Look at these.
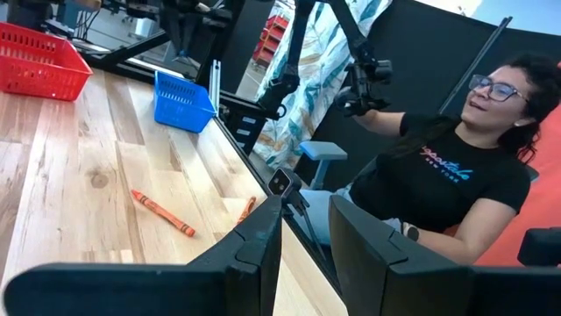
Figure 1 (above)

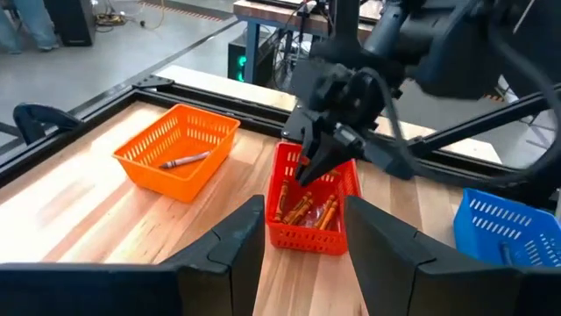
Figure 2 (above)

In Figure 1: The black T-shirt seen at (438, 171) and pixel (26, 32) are 0.86 meters apart.
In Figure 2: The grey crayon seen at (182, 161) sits 0.43 meters from the camera.
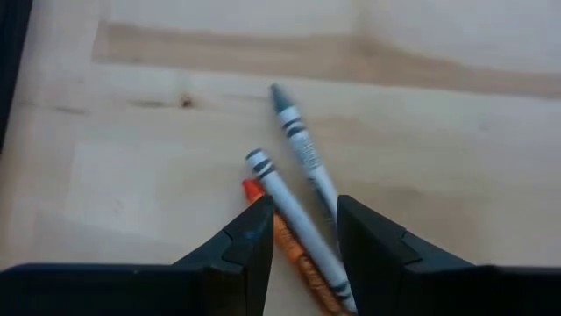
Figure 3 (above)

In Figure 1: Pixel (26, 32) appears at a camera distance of 0.47 meters.
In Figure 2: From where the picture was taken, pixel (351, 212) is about 0.09 meters away.
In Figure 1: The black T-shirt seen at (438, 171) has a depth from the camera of 0.67 meters.
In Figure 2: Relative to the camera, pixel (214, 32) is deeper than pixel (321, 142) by 3.35 meters.
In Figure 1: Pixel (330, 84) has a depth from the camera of 2.28 meters.
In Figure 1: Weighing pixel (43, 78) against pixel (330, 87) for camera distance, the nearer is pixel (43, 78).
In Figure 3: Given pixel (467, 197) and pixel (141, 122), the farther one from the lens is pixel (141, 122).
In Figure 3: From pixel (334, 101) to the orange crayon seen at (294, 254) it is 0.07 meters.
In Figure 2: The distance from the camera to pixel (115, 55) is 2.77 meters.
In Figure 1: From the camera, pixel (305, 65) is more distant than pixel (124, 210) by 2.08 meters.
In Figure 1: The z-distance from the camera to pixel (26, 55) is 0.48 meters.
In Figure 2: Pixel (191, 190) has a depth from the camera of 0.36 meters.
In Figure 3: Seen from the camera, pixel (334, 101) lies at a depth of 0.13 meters.
